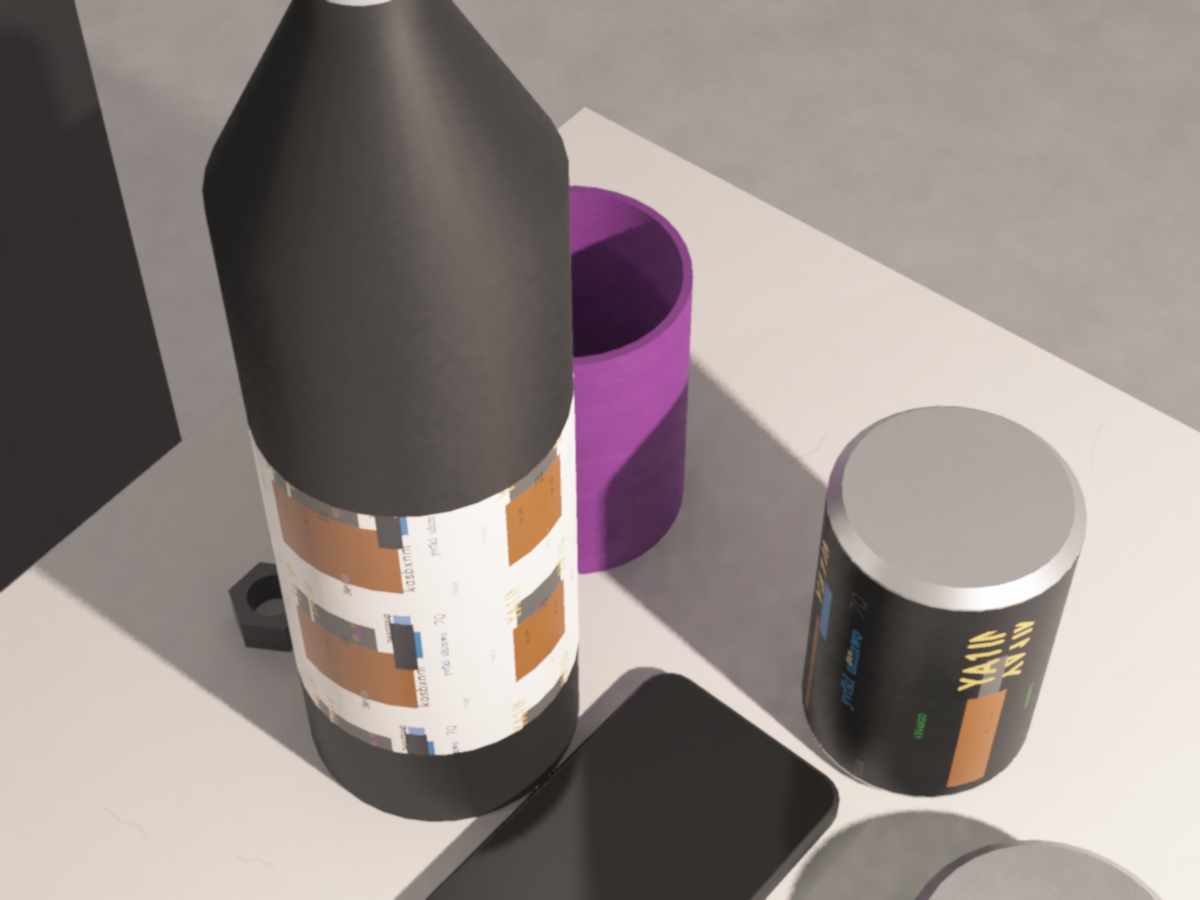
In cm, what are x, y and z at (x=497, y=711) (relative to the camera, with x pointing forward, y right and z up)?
(61.4, -3.0, -7.7)

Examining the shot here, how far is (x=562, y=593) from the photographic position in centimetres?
60.4

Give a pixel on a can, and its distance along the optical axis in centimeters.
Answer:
(938,597), 57.6 centimeters

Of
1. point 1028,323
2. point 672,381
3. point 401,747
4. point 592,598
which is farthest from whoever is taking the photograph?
point 1028,323

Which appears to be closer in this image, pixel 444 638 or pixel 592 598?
pixel 444 638

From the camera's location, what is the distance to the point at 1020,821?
2.144 feet

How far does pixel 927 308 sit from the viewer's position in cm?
79.4

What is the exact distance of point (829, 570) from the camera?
1.991 feet

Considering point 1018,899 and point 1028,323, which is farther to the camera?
point 1028,323

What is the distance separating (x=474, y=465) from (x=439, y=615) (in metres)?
0.061

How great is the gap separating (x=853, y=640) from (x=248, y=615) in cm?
20.4

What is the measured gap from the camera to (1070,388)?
0.768 m

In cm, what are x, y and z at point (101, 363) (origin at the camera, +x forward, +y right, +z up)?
(128.7, -30.6, 5.3)

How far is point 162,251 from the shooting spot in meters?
1.938

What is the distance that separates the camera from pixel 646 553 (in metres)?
0.720

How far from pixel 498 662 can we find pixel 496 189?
169 mm

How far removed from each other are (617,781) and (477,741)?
0.181 ft

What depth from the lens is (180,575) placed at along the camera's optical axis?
0.715 meters
